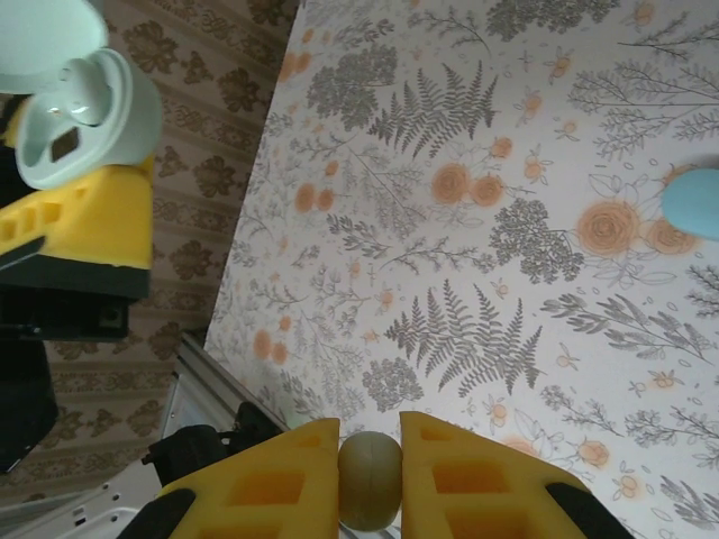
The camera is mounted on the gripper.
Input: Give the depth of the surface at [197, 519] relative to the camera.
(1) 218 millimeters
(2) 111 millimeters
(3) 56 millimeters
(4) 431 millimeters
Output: (3) 56 millimeters
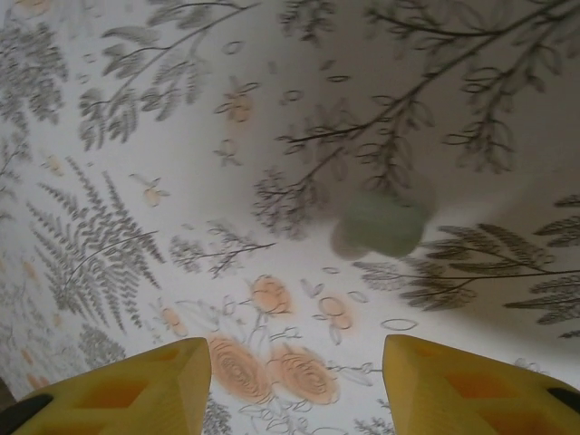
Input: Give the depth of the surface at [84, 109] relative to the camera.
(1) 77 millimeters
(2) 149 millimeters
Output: (2) 149 millimeters
